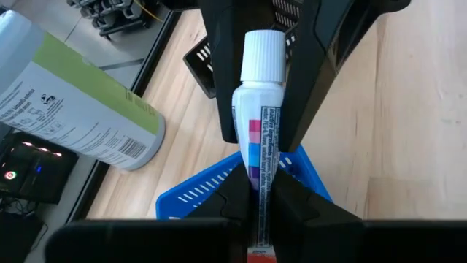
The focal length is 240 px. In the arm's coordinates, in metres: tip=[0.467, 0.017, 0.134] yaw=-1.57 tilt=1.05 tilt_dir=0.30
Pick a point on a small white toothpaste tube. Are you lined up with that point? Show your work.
Small white toothpaste tube: at (258, 96)
Going straight down, the gripper lands at: (257, 175)
Error right in the image ≈ 0.017 m
Error up in the image ≈ 0.011 m
Image right, in the arm's axes = (cos(yaw), sin(yaw)) = (cos(-1.57), sin(-1.57)) = (0.001, -1.000)
Image up, in the arm's axes = (-sin(yaw), cos(yaw)) = (1.000, 0.001)
Move = error right × image right + error up × image up = 0.017 × (0.001, -1.000) + 0.011 × (1.000, 0.001) = (0.011, -0.017) m
Goal = tip + move = (0.467, 0.017) + (0.011, -0.017) = (0.478, 0.000) m
Length of the move = √(0.011² + (-0.017)²) = 0.02025 m
Lined up (within 0.02 m)? 0.02025 ≥ 0.02, so no
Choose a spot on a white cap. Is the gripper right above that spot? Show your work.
White cap: at (263, 65)
Going straight down, the gripper lands at: (257, 175)
Error right in the image ≈ 0.021 m
Error up in the image ≈ 0.020 m
Image right, in the arm's axes = (cos(yaw), sin(yaw)) = (cos(-1.57), sin(-1.57)) = (0.001, -1.000)
Image up, in the arm's axes = (-sin(yaw), cos(yaw)) = (1.000, 0.001)
Move = error right × image right + error up × image up = 0.021 × (0.001, -1.000) + 0.020 × (1.000, 0.001) = (0.020, -0.021) m
Goal = tip + move = (0.467, 0.017) + (0.020, -0.021) = (0.487, -0.004) m
Length of the move = √(0.020² + (-0.021)²) = 0.029 m
Lined up (within 0.02 m)? 0.029 ≥ 0.02, so no
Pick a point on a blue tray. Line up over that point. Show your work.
Blue tray: at (179, 201)
Going straight down, the gripper lands at: (257, 175)
Error right in the image ≈ -0.123 m
Error up in the image ≈ 0.037 m, ignoring height (the point only appears below the landing spot because of the viewpoint)
Image right, in the arm's axes = (cos(yaw), sin(yaw)) = (cos(-1.57), sin(-1.57)) = (0.001, -1.000)
Image up, in the arm's axes = (-sin(yaw), cos(yaw)) = (1.000, 0.001)
Move = error right × image right + error up × image up = -0.123 × (0.001, -1.000) + 0.037 × (1.000, 0.001) = (0.037, 0.123) m
Goal = tip + move = (0.467, 0.017) + (0.037, 0.123) = (0.504, 0.140) m
Length of the move = √(0.037² + 0.123²) = 0.128 m
Already lined up (within 0.02 m)? 0.128 ≥ 0.02, so no
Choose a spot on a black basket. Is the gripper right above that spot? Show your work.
Black basket: at (197, 58)
Going straight down, the gripper lands at: (257, 175)
Error right in the image ≈ -0.111 m
Error up in the image ≈ 0.242 m
Image right, in the arm's axes = (cos(yaw), sin(yaw)) = (cos(-1.57), sin(-1.57)) = (0.001, -1.000)
Image up, in the arm's axes = (-sin(yaw), cos(yaw)) = (1.000, 0.001)
Move = error right × image right + error up × image up = -0.111 × (0.001, -1.000) + 0.242 × (1.000, 0.001) = (0.242, 0.111) m
Goal = tip + move = (0.467, 0.017) + (0.242, 0.111) = (0.709, 0.128) m
Length of the move = √(0.242² + 0.111²) = 0.266 m
Lined up (within 0.02 m)? 0.266 ≥ 0.02, so no
